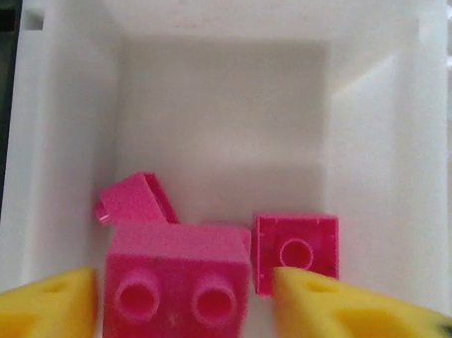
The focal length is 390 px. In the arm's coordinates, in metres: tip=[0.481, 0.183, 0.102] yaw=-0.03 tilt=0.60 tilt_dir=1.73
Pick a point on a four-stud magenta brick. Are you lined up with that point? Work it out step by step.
Four-stud magenta brick: pixel (175, 295)
Spot straight below the gripper: (185, 287)
Offset right in the picture ≈ 0.000 m
Offset up in the picture ≈ 0.002 m
Picture right, in the arm's axes = (cos(yaw), sin(yaw)) = (cos(-0.03), sin(-0.03)) = (1.000, -0.030)
Picture up, in the arm's axes = (-sin(yaw), cos(yaw)) = (0.030, 1.000)
Move = offset right × picture right + offset up × picture up = 0.000 × (1.000, -0.030) + 0.002 × (0.030, 1.000) = (0.000, 0.002) m
New position = tip + move = (0.481, 0.183) + (0.000, 0.002) = (0.481, 0.185) m
Distance to move = √(0.000² + 0.002²) = 0.002 m
Lined up (within 0.02 m)? 0.002 < 0.02, so yes
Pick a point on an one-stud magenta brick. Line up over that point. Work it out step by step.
One-stud magenta brick: pixel (296, 250)
Spot straight below the gripper: (185, 287)
Offset right in the picture ≈ 0.037 m
Offset up in the picture ≈ 0.000 m
Picture right, in the arm's axes = (cos(yaw), sin(yaw)) = (cos(-0.03), sin(-0.03)) = (1.000, -0.030)
Picture up, in the arm's axes = (-sin(yaw), cos(yaw)) = (0.030, 1.000)
Move = offset right × picture right + offset up × picture up = 0.037 × (1.000, -0.030) + 0.000 × (0.030, 1.000) = (0.037, -0.001) m
New position = tip + move = (0.481, 0.183) + (0.037, -0.001) = (0.518, 0.182) m
Distance to move = √(0.037² + (-0.001)²) = 0.037 m
Lined up before moving (within 0.02 m)? 0.037 ≥ 0.02, so no
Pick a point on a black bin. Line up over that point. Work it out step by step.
Black bin: pixel (5, 97)
Spot straight below the gripper: (185, 287)
Offset right in the picture ≈ -0.054 m
Offset up in the picture ≈ 0.050 m
Picture right, in the arm's axes = (cos(yaw), sin(yaw)) = (cos(-0.03), sin(-0.03)) = (1.000, -0.030)
Picture up, in the arm's axes = (-sin(yaw), cos(yaw)) = (0.030, 1.000)
Move = offset right × picture right + offset up × picture up = -0.054 × (1.000, -0.030) + 0.050 × (0.030, 1.000) = (-0.052, 0.052) m
New position = tip + move = (0.481, 0.183) + (-0.052, 0.052) = (0.429, 0.235) m
Distance to move = √((-0.052)² + 0.052²) = 0.074 m
Lined up before moving (within 0.02 m)? 0.074 ≥ 0.02, so no
